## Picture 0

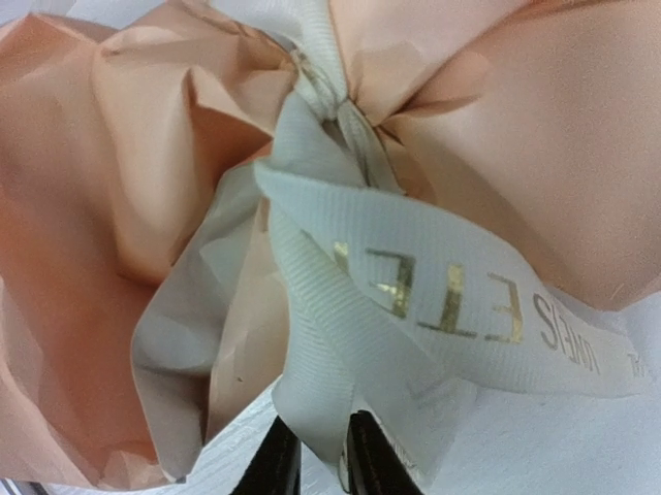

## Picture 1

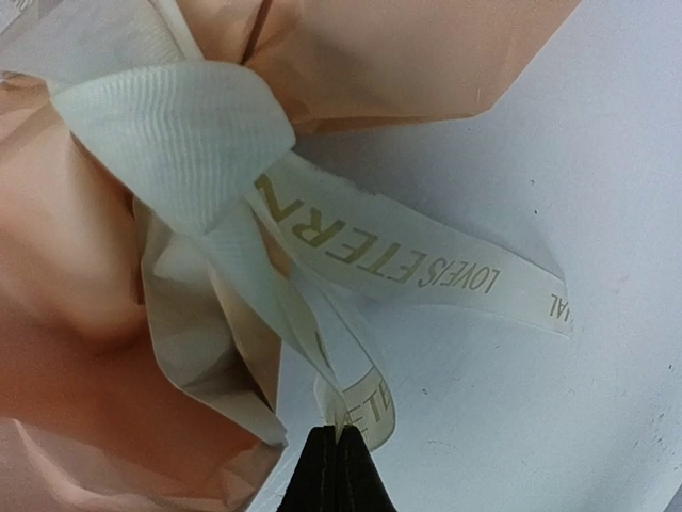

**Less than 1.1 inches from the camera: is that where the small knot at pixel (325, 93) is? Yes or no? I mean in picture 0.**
no

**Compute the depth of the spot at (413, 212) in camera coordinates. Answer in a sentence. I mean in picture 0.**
The distance from the camera to the spot at (413, 212) is 1.9 inches.

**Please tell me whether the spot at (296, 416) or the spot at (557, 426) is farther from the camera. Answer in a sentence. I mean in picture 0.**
Checking the spot at (296, 416) against the spot at (557, 426), the farther from the camera turns out to be the spot at (557, 426).

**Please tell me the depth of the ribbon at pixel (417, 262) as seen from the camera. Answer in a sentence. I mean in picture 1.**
The distance between the lens and the ribbon at pixel (417, 262) is 5.2 inches.

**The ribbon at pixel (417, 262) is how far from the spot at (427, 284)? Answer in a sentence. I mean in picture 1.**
The real-world distance between the spot at (427, 284) and the ribbon at pixel (417, 262) is approximately 0.4 inches.

